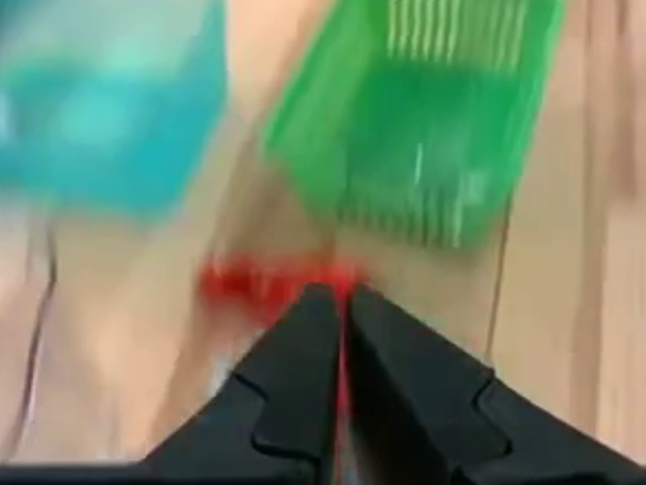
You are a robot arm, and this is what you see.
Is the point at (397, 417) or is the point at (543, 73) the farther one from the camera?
The point at (543, 73)

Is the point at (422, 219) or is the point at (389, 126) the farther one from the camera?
The point at (389, 126)

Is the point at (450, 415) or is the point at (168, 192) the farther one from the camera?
The point at (168, 192)

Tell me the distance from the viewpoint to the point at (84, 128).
41.2 centimeters

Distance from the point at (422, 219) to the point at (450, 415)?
26.2 centimeters

